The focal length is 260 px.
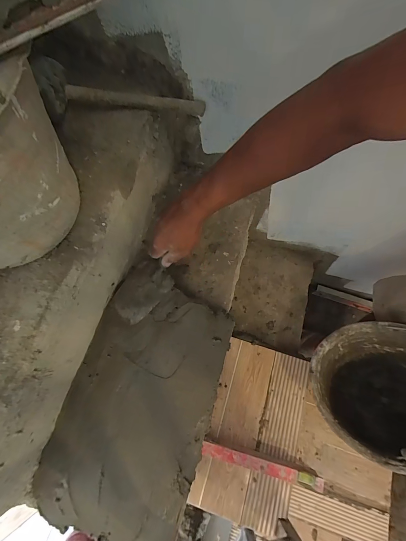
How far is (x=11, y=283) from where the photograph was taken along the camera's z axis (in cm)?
34.9

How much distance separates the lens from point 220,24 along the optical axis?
0.355 meters

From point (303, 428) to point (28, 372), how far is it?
891 mm

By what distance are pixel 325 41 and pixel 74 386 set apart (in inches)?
27.07

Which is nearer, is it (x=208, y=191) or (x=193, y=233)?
(x=208, y=191)

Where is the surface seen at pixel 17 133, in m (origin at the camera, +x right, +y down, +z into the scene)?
(-0.166, -0.122, 0.231)

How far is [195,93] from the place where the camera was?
473mm

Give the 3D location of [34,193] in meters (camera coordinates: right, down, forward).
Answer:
(-0.181, -0.083, 0.277)

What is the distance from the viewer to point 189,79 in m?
0.452

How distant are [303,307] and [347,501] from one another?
0.632 metres

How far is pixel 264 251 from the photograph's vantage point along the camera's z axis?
895 mm

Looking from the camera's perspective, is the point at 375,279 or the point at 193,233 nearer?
the point at 193,233

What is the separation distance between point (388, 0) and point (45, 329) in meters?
0.572

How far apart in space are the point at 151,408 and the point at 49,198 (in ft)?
1.268

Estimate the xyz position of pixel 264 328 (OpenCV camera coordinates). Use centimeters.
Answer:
(19.0, 17.9, 79.5)

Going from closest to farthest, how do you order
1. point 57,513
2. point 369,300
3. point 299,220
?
point 57,513, point 299,220, point 369,300

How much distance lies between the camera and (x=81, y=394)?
0.482 meters

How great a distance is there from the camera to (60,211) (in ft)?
1.079

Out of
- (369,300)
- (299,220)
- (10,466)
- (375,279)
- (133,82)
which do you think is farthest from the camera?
(369,300)

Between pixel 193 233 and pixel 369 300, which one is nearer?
pixel 193 233

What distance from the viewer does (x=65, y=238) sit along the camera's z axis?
1.213 feet

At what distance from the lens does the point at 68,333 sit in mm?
409

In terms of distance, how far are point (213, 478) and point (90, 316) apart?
1.673 ft
